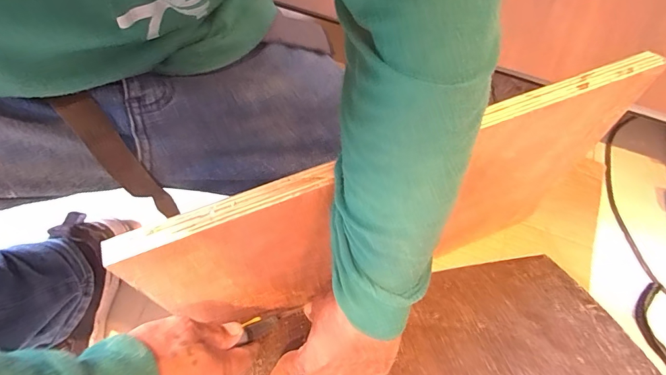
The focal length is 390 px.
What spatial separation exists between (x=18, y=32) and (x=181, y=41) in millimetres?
124

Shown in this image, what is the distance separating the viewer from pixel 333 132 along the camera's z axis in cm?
41.2

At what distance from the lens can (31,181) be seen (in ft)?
0.900

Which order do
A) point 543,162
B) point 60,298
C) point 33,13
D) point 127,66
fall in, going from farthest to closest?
point 543,162, point 60,298, point 127,66, point 33,13

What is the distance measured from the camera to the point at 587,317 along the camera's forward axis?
50.4 centimetres

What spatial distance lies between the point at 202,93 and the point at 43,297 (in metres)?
0.276

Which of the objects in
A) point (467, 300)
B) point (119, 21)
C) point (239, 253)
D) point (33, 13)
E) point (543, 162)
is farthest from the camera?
point (467, 300)

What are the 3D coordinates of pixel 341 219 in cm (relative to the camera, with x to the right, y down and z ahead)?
(0.6, 2.4, 29.5)

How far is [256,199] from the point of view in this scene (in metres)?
0.294

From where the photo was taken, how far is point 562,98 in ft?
1.133

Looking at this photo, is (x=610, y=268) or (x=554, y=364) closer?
(x=554, y=364)

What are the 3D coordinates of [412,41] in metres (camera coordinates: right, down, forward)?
(0.037, -0.068, 0.183)

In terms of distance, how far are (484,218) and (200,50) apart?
417 mm

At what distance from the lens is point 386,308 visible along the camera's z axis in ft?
0.962

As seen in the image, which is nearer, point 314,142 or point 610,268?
point 314,142

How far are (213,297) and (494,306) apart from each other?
347 mm

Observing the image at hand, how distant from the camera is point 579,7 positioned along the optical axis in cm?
52.0

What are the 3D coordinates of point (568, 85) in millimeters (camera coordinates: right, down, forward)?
(206, -89, 346)

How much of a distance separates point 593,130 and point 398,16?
0.349 meters

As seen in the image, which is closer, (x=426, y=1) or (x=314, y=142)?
(x=426, y=1)

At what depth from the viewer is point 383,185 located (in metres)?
0.241

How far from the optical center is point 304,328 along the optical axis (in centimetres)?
48.5

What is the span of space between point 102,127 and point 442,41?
24.4 cm
